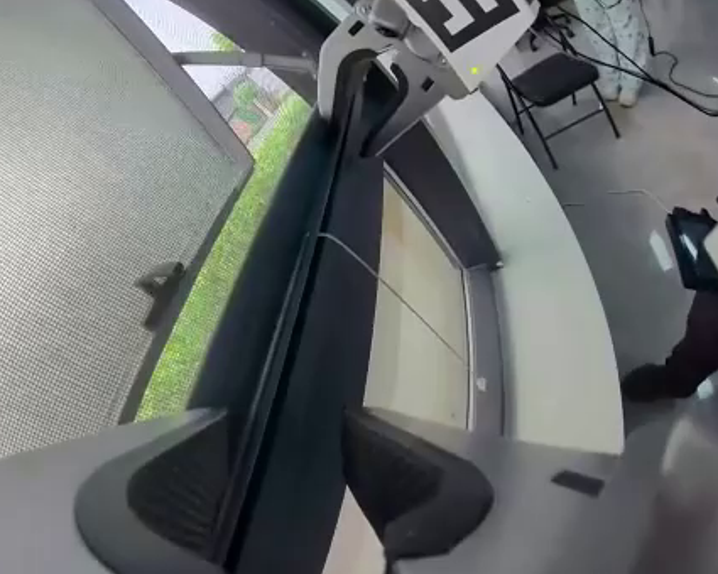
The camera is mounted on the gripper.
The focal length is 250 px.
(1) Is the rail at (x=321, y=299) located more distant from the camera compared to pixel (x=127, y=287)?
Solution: no
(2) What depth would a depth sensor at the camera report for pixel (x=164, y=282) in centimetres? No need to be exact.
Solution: 33 cm
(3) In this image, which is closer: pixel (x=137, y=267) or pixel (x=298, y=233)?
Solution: pixel (x=298, y=233)
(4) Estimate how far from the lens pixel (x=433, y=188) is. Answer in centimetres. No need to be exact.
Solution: 64 cm
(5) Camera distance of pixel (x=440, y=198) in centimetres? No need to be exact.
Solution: 66 cm
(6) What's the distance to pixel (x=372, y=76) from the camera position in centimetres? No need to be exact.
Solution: 41 cm
